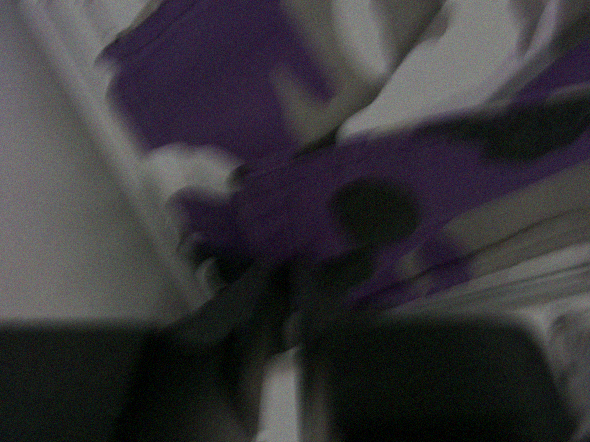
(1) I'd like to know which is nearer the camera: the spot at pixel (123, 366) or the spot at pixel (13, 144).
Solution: the spot at pixel (123, 366)
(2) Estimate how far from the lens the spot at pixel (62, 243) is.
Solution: 239 mm
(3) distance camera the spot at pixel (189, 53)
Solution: 153 mm
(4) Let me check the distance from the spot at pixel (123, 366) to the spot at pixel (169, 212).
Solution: 219 mm
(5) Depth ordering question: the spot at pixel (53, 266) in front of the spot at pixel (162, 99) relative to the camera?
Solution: no
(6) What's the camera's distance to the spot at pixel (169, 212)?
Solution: 240 mm
